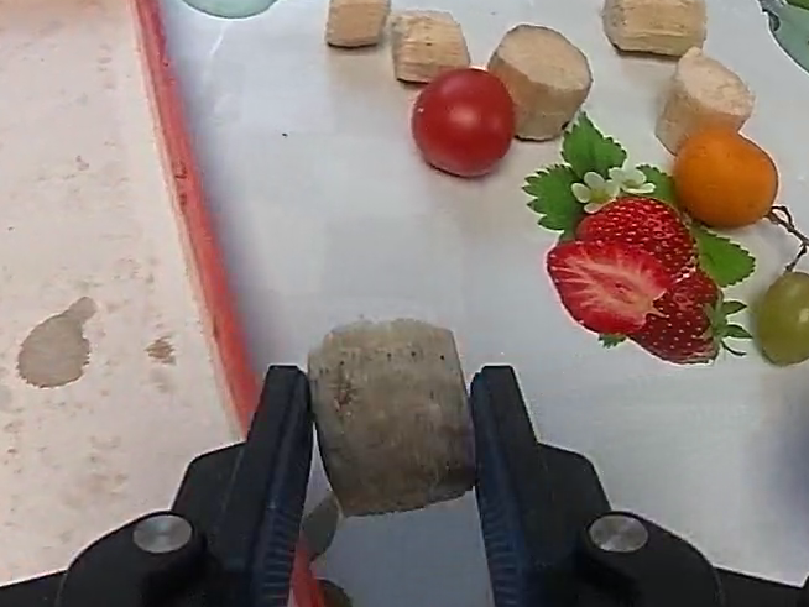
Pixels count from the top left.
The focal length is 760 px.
Operator: To push the red tomato at x=463, y=116 away from the orange fruit at x=724, y=178, which side of the red tomato at x=463, y=116 does my hand go on, left or right, from the camera's view?
1: left
2: right
Robot: 2
Operator: Seen by the camera, which item is not farther right, the orange fruit at x=724, y=178 or the red tomato at x=463, y=116?
1: the red tomato
2: the orange fruit
Robot: 1
